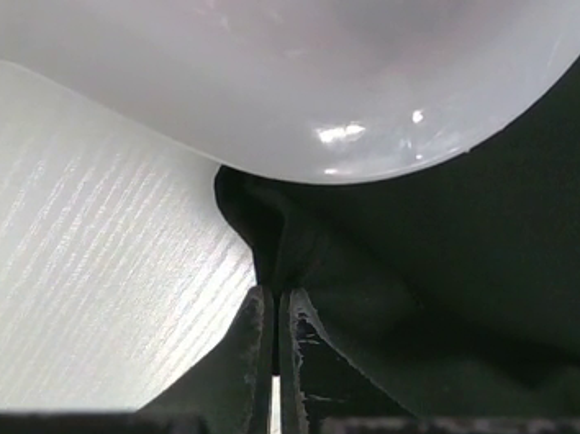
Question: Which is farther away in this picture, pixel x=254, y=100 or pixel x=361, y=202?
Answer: Pixel x=361, y=202

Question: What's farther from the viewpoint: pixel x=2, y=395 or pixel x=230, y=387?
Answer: Pixel x=2, y=395

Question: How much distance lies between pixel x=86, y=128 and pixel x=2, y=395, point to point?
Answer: 9 centimetres

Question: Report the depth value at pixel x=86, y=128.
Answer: 17 centimetres

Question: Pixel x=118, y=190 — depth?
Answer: 18 centimetres

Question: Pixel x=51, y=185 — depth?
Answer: 18 centimetres

